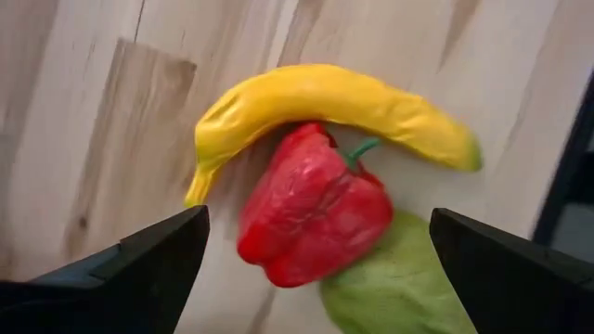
Operator: Tell me the distance from the viewpoint to the banana near <335, 106>. (in m) Format: JSON
Robot: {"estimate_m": 0.163}
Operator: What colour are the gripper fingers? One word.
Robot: Black
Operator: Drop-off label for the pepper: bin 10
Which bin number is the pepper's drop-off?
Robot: Bin 10
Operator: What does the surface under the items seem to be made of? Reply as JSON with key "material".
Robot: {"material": "wood"}
Operator: Please verify whether the lens is less than 0.09 m from the red pepper near <311, 213>. Format: JSON
Robot: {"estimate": false}
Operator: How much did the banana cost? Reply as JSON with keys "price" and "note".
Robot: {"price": null, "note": "can't tell the price from a photo"}
